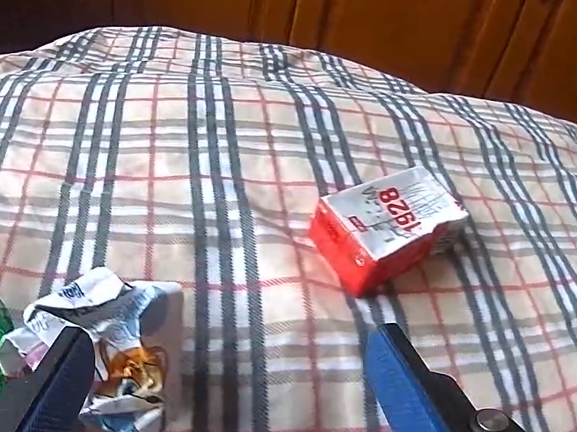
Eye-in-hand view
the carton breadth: 5.5 centimetres
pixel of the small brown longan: small brown longan not visible
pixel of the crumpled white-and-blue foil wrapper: <115, 356>
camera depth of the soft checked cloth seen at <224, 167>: 28.6 centimetres
